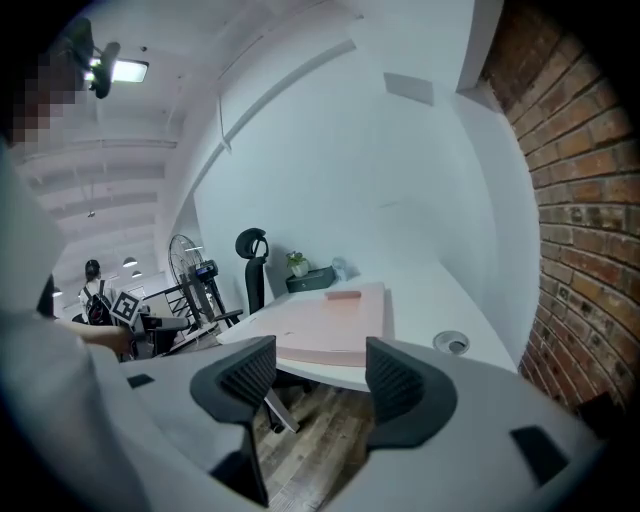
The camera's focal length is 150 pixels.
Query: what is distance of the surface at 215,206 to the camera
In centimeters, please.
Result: Roughly 129 cm.
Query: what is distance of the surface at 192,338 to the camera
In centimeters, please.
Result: Roughly 234 cm.
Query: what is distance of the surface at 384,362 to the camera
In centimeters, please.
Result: Roughly 7 cm.
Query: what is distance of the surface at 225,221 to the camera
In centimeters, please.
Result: Roughly 124 cm.
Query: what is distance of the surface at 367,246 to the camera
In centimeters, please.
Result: Roughly 72 cm.
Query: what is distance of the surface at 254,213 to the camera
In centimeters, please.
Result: Roughly 103 cm.
